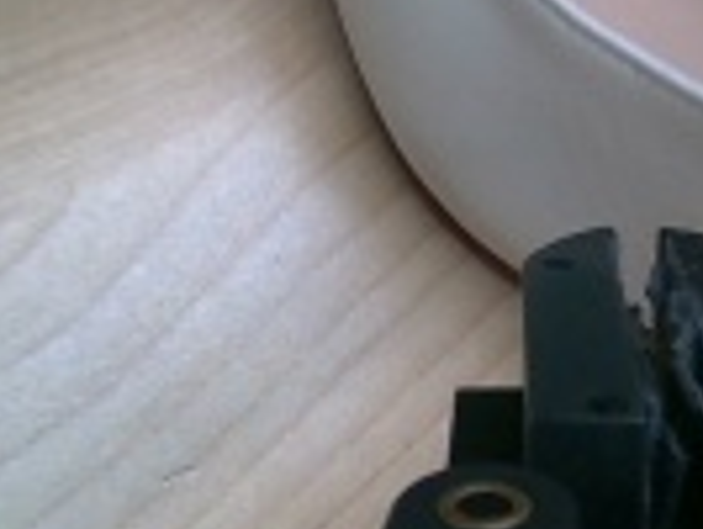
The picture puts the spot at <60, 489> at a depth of 13.4 centimetres.
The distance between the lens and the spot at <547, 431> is 7.4 centimetres.
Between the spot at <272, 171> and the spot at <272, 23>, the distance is 2.4 centimetres.
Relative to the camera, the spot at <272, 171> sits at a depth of 15.8 centimetres.
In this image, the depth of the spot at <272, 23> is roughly 16.7 centimetres.
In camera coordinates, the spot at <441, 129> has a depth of 15.0 centimetres.
